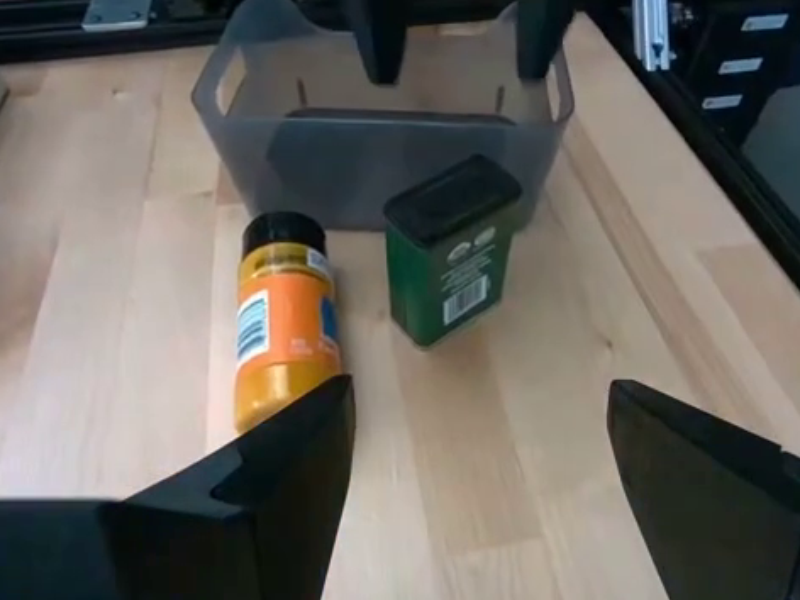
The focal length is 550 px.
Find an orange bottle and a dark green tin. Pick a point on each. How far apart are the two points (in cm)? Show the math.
Orange bottle: at (282, 329), depth: about 24.0 cm
Dark green tin: at (448, 244), depth: about 24.3 cm
Gap in the image plane: about 8.2 cm
Depth gap = 24.3 - 24.0 = 0.3 cm
Total distance = sqrt(gap in the image plane^2 + depth gap^2) = sqrt(8.2^2 + 0.3^2) = 8.2 cm
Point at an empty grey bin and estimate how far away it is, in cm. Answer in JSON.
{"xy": [382, 133], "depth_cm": 27.9}
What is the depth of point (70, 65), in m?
0.462
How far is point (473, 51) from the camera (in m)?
0.392
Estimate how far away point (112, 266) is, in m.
0.326
